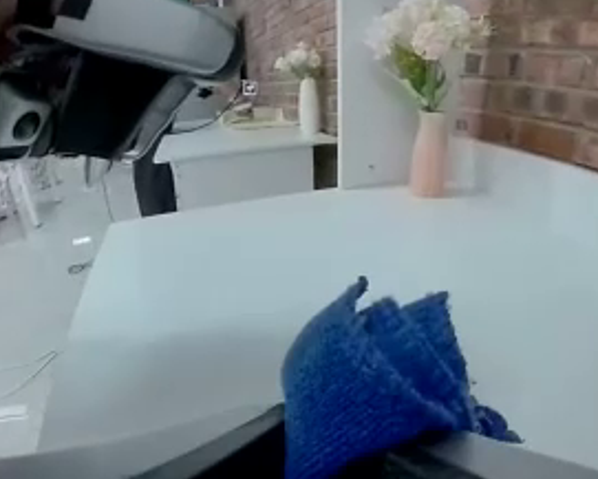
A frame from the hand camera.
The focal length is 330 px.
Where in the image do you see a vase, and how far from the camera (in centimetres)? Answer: <429, 153>, 48.6 centimetres
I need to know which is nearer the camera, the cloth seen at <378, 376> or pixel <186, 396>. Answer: The cloth seen at <378, 376>.
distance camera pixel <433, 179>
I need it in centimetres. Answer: 49.8 centimetres.
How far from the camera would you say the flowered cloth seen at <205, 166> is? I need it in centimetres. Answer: I don't see any flowered cloth in this image.
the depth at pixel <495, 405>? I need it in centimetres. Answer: 17.2 centimetres.
